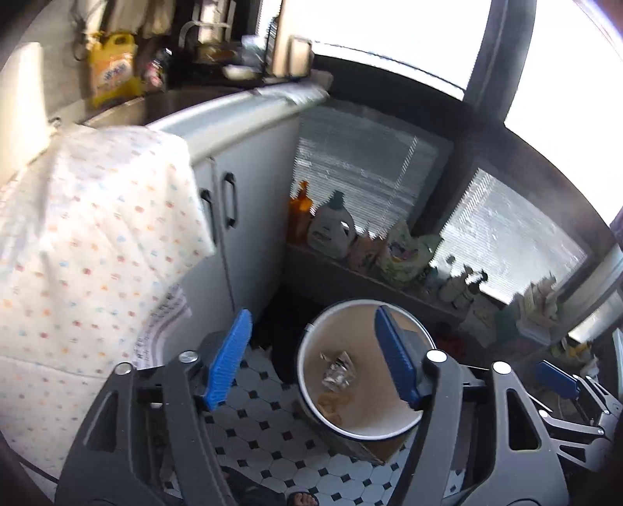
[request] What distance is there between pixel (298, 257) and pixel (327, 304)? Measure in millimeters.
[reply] 272 mm
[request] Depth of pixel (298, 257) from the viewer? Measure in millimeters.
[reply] 912 mm
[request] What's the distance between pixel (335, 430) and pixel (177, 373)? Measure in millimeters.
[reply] 283 mm
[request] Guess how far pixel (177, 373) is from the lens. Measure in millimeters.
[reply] 62 mm
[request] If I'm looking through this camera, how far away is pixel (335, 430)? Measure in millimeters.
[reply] 249 mm
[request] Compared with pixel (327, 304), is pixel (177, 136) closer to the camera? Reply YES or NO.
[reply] YES
